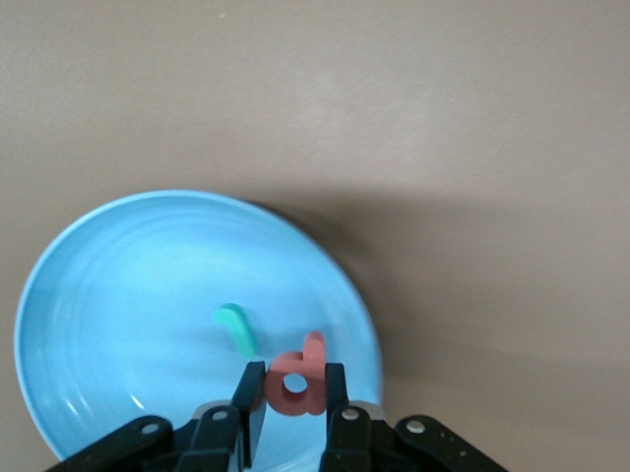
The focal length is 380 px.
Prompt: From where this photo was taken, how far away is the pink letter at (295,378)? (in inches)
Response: 5.9 inches.

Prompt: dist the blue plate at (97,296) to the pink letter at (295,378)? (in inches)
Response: 5.1 inches.

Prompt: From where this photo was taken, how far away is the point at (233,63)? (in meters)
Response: 0.189 meters.

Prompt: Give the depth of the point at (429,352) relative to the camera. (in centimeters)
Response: 20.9 centimeters.

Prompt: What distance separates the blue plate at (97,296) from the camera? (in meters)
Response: 0.210 meters.

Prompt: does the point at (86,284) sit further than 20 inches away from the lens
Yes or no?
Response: No.

